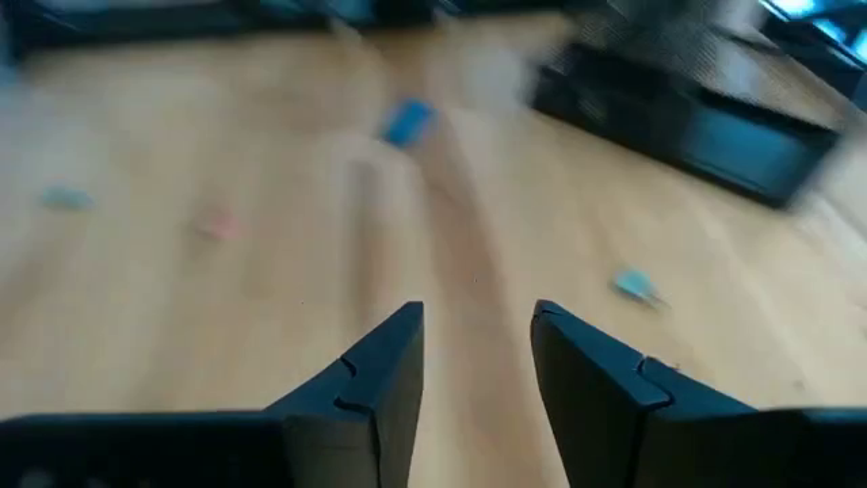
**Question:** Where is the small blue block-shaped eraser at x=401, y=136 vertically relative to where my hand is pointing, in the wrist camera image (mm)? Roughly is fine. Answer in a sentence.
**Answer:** Shift 15 mm up to line up.

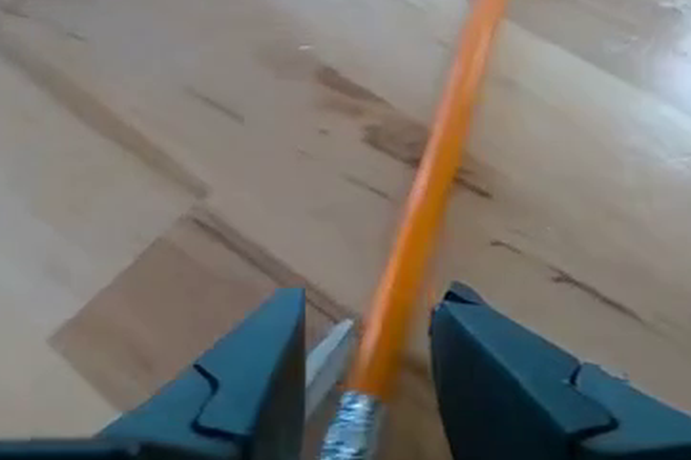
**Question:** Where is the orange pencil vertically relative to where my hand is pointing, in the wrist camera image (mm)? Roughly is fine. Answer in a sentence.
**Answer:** Shift 16 mm down to line up.

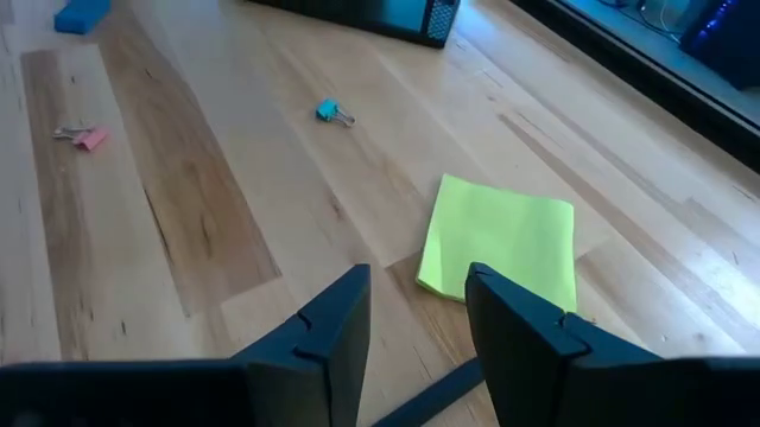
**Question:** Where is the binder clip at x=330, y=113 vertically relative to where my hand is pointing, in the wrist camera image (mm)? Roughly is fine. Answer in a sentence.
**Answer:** Shift 29 mm up to line up.

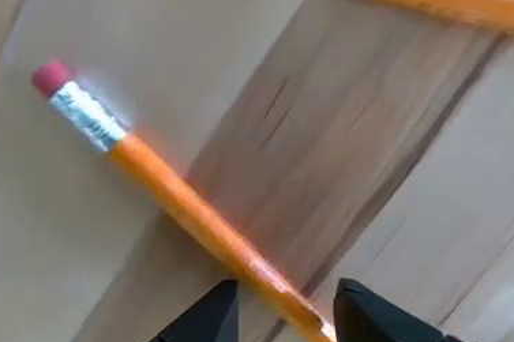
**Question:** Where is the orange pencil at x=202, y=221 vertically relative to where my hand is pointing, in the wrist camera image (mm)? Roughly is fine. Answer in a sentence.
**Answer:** Shift 21 mm up to line up.

